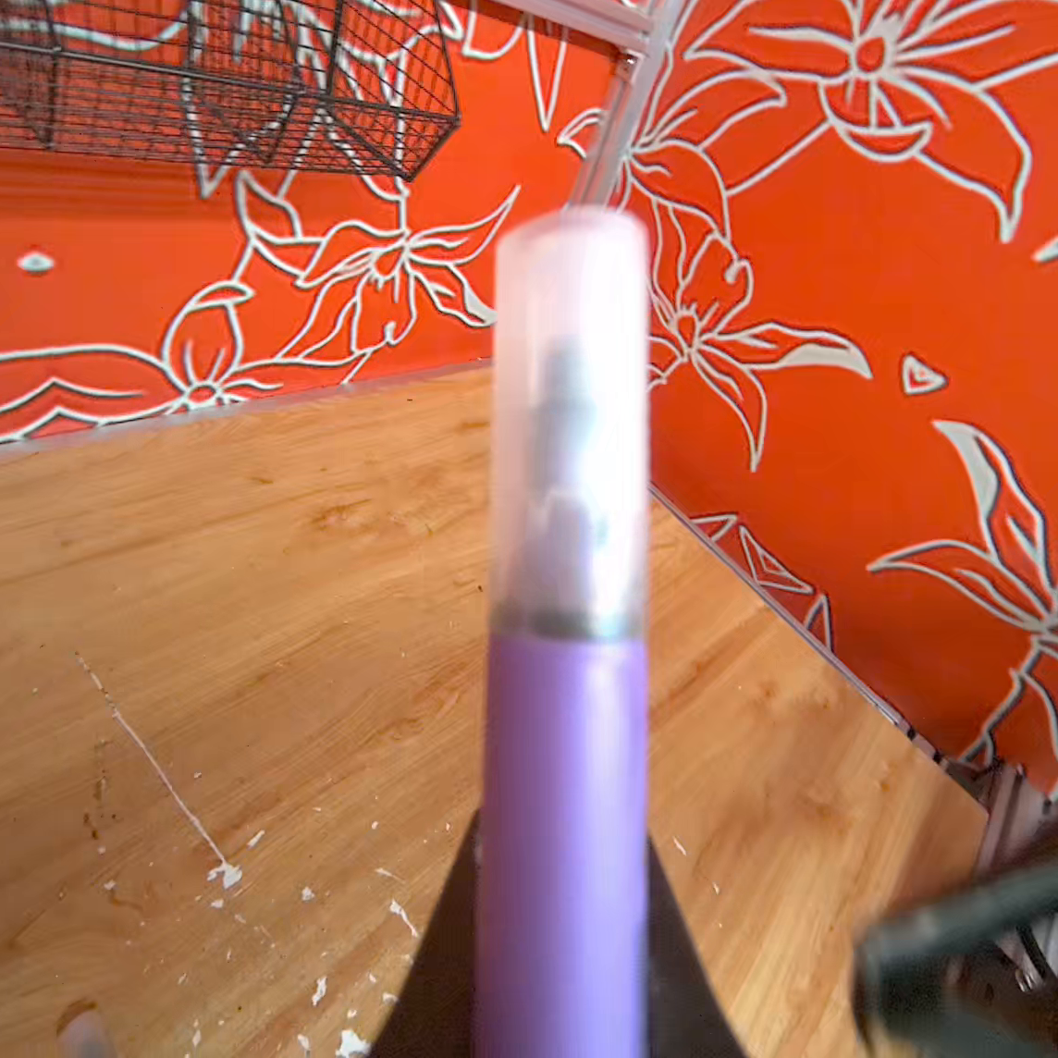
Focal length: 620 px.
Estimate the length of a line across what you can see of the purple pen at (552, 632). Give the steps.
Actual size: about 1.3 cm
Edge pixels: (490, 632), (642, 633)
Apparent size = sqrt((642 - 490)^2 + (633 - 632)^2) = 152 px
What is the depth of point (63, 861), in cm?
33.0
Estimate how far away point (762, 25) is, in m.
0.632
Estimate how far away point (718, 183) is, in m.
0.702
